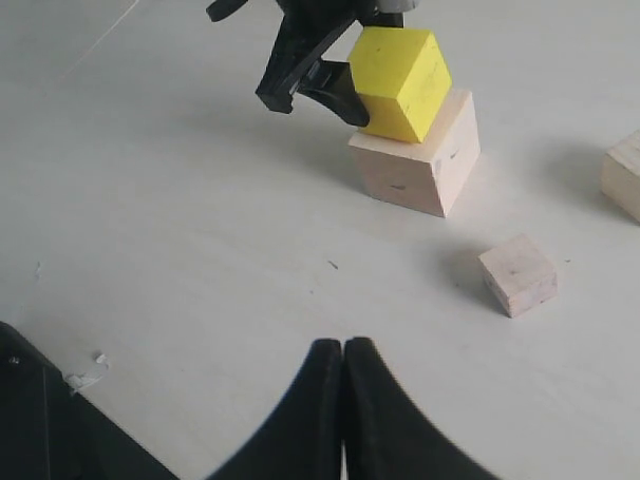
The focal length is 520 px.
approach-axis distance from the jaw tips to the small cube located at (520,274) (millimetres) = 242
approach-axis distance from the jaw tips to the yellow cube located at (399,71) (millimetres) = 298
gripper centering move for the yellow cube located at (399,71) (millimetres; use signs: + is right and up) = +48, +52
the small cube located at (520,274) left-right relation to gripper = right
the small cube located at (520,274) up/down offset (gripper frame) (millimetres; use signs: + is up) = -87
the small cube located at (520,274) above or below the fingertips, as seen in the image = above
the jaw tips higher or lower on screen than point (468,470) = higher
